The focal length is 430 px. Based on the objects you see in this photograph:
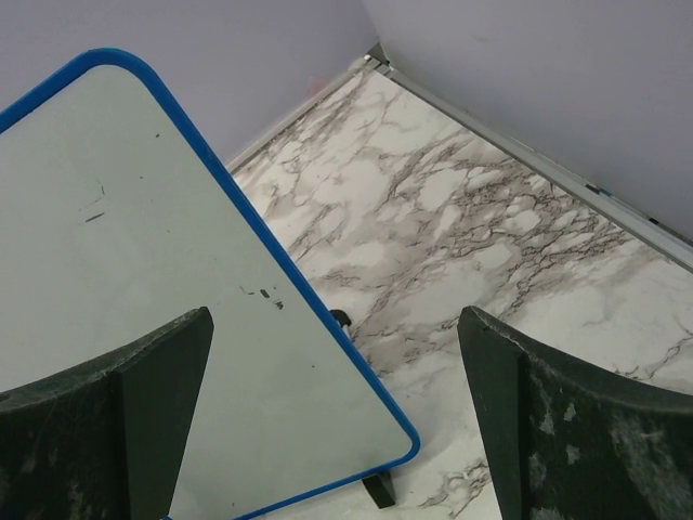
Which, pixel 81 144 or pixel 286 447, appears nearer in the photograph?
pixel 81 144

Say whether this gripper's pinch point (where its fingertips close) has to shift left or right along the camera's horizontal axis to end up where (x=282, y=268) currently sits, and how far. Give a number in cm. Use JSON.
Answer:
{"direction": "left", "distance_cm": 2.9}

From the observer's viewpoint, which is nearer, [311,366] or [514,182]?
[311,366]

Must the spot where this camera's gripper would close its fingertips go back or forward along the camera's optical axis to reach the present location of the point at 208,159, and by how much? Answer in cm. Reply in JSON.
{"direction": "forward", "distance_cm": 3.9}

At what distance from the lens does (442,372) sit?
33.9 cm

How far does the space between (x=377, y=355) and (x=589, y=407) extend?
310 millimetres

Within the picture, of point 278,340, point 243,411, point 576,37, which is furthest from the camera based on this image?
point 576,37

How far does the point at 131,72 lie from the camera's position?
169 millimetres

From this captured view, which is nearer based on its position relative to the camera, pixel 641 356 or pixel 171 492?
pixel 171 492

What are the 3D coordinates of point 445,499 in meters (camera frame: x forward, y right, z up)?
(0.292, 0.066, -0.165)

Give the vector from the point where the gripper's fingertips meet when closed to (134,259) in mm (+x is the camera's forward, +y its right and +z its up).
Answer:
(63, -102, 21)

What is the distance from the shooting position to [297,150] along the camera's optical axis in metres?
0.583

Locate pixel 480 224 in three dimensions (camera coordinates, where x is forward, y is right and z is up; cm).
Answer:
(39.3, 12.1, 3.6)

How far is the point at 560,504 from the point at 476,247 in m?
0.320

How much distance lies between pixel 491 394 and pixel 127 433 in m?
0.090

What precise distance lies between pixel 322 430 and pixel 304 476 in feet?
0.171

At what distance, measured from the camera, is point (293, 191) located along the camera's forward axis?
0.540 m

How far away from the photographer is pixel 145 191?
0.636 ft

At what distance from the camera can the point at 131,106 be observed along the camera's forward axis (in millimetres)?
176

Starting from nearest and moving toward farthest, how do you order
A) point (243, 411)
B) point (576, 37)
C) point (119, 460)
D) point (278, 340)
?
1. point (119, 460)
2. point (278, 340)
3. point (243, 411)
4. point (576, 37)

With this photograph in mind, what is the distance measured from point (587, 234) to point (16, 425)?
37.4 cm

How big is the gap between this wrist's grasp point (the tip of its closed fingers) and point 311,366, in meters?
0.111

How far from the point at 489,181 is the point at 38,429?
40.7 centimetres

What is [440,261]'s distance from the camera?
39.2 centimetres

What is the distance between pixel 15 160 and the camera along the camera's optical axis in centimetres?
18.6

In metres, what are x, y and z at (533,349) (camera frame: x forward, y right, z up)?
(0.103, 0.045, -0.021)

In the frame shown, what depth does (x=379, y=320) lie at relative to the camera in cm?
38.9
